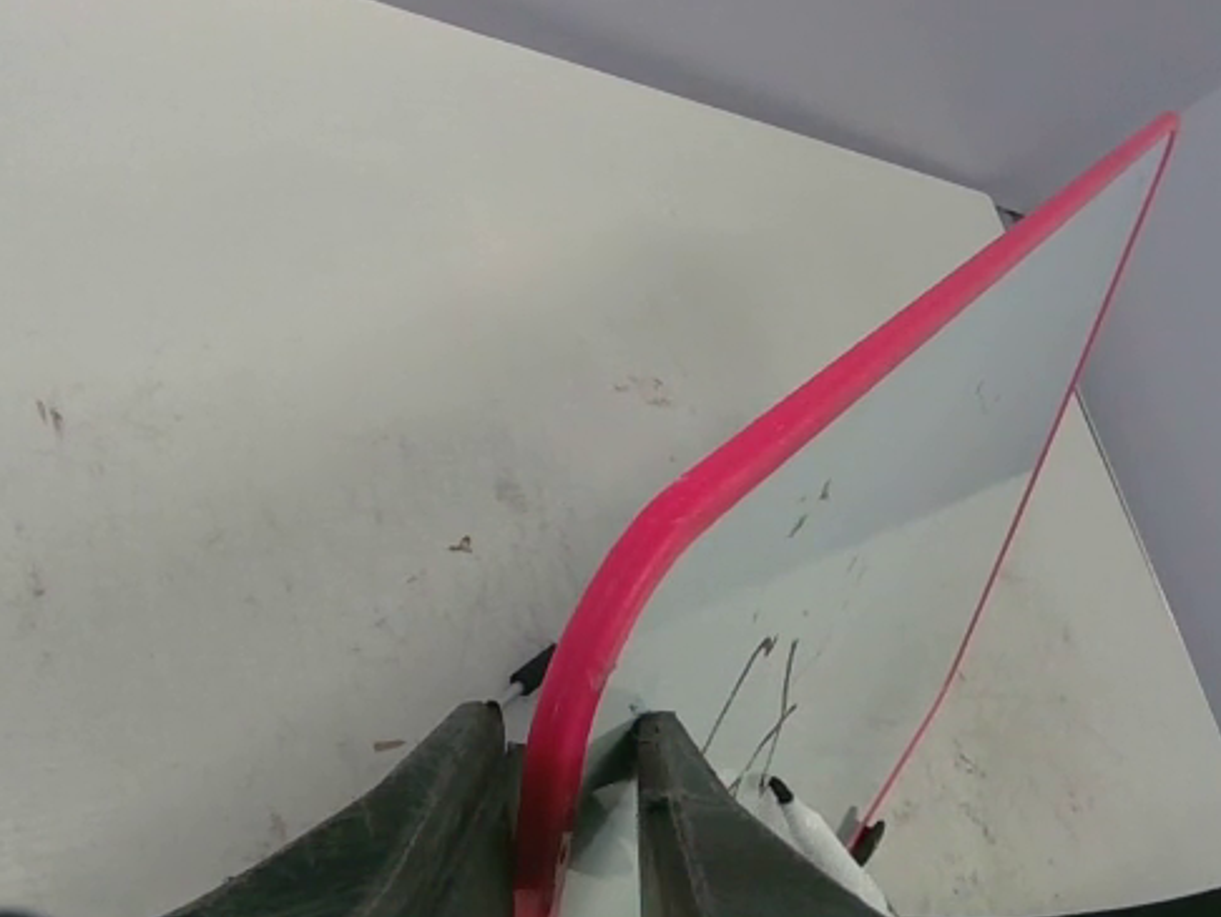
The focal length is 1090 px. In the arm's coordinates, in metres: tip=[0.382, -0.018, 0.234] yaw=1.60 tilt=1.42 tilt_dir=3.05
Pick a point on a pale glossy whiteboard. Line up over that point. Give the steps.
Pale glossy whiteboard: at (780, 611)
Spot straight below the gripper: (569, 730)
Error right in the image ≈ 0.040 m
Error up in the image ≈ 0.030 m
Image right, in the arm's axes = (cos(yaw), sin(yaw)) = (cos(1.60), sin(1.60)) = (-0.029, 1.000)
Image up, in the arm's axes = (-sin(yaw), cos(yaw)) = (-1.000, -0.029)
Move = error right × image right + error up × image up = 0.040 × (-0.029, 1.000) + 0.030 × (-1.000, -0.029) = (-0.031, 0.039) m
New position = tip + move = (0.382, -0.018) + (-0.031, 0.039) = (0.351, 0.021) m
Length of the move = √((-0.031)² + 0.039²) = 0.050 m
Lined up before moving (within 0.02 m)? 0.050 ≥ 0.02, so no
